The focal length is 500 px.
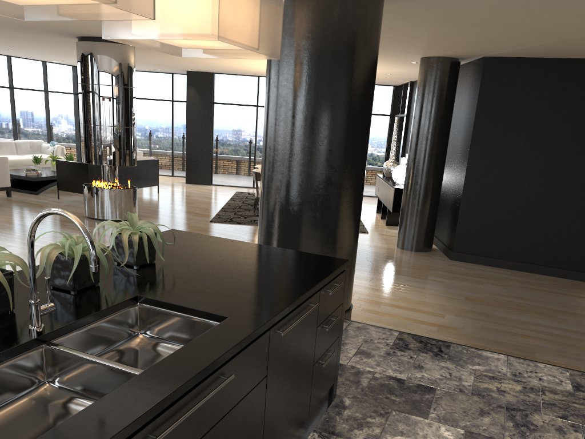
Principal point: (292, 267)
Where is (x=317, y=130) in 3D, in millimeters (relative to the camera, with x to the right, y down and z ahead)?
(188, -1018, 3726)

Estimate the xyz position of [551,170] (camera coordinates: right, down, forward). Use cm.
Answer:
(334, -126, 652)

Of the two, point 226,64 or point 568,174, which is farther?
point 226,64

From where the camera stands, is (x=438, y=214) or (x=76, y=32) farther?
(x=438, y=214)

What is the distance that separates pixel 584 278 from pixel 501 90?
2685 mm

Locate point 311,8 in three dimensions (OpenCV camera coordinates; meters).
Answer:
(0.13, -1.79, 3.49)

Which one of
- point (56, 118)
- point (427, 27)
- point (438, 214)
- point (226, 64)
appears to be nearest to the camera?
point (427, 27)

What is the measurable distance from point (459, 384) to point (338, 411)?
3.00ft

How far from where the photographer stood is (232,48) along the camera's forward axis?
229 centimetres

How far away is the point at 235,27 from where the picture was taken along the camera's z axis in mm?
1922

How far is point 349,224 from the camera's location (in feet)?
13.5

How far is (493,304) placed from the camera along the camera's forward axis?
18.0 ft

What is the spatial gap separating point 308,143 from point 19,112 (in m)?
11.1

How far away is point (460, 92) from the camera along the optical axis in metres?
7.43

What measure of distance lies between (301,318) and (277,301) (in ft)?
0.45

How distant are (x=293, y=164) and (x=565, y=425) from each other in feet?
8.06

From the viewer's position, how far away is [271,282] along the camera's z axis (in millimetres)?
2292

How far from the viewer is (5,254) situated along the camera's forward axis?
172 cm

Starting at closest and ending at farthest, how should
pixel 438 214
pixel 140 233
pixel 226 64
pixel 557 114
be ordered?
1. pixel 140 233
2. pixel 557 114
3. pixel 438 214
4. pixel 226 64

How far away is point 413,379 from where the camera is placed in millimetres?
3274

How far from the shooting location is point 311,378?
2476mm

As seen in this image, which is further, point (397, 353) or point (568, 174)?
point (568, 174)

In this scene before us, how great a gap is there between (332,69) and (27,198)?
801cm
